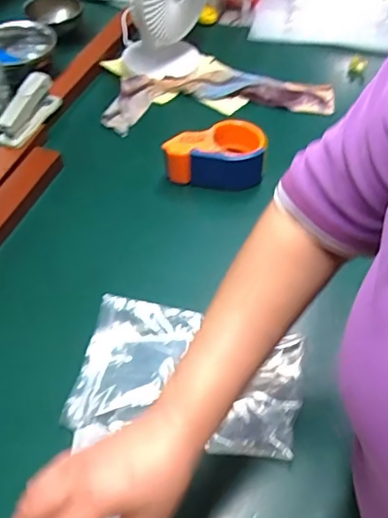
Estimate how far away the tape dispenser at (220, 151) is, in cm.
72.2
